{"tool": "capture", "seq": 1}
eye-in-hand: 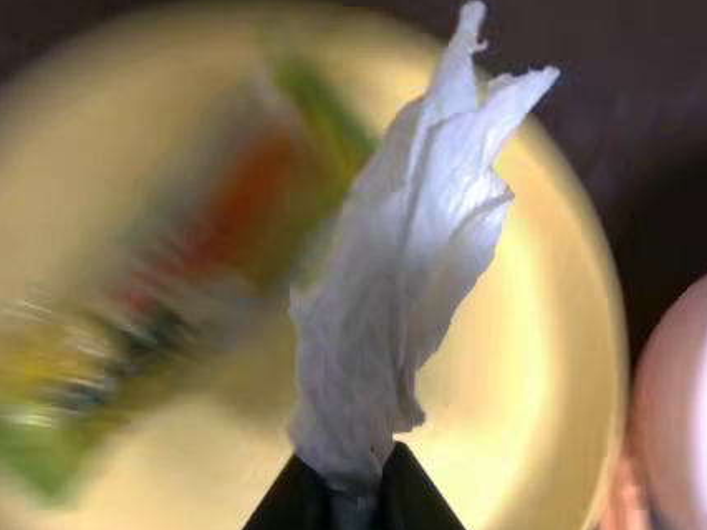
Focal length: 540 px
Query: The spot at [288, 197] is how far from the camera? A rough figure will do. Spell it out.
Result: one hundred fifty-four millimetres
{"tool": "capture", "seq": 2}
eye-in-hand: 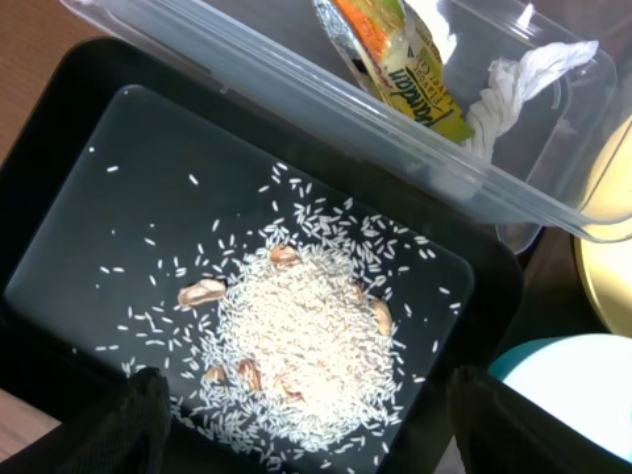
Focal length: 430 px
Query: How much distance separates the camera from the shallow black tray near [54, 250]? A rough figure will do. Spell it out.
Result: two hundred fifty-four millimetres
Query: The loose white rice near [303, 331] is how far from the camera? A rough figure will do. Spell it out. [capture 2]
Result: two hundred forty-six millimetres
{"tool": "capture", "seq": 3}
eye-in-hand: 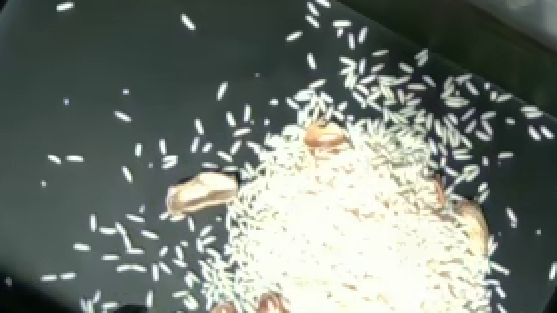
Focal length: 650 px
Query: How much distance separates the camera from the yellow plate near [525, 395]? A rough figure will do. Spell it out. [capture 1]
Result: one hundred sixty-one millimetres
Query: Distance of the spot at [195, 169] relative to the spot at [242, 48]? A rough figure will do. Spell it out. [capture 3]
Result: fifty-one millimetres
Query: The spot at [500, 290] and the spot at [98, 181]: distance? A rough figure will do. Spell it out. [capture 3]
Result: one hundred sixty-five millimetres
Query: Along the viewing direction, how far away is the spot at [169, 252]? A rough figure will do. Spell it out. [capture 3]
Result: two hundred sixty-six millimetres
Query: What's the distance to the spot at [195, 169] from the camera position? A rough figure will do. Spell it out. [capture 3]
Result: two hundred sixty-three millimetres
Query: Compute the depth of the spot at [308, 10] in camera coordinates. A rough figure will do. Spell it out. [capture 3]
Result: two hundred fifty-five millimetres
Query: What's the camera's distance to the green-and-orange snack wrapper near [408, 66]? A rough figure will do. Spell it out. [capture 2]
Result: two hundred forty millimetres
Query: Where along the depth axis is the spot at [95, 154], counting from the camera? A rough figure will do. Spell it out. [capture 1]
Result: one hundred fifty-three millimetres
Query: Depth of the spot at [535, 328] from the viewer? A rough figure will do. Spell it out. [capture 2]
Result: two hundred sixty millimetres
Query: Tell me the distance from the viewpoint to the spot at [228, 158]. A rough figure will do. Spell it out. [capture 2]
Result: two hundred fifty-eight millimetres
